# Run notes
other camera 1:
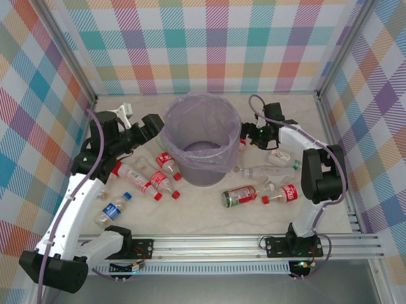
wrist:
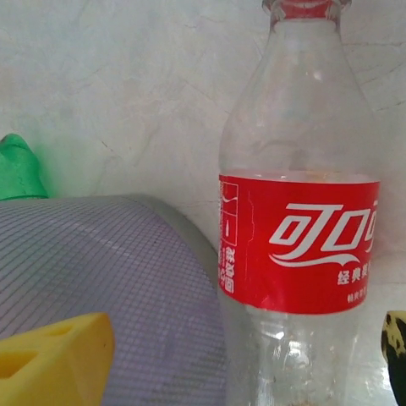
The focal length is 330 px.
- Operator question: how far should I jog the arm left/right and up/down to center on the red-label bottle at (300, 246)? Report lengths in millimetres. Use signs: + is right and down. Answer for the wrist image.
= (+18, -11)
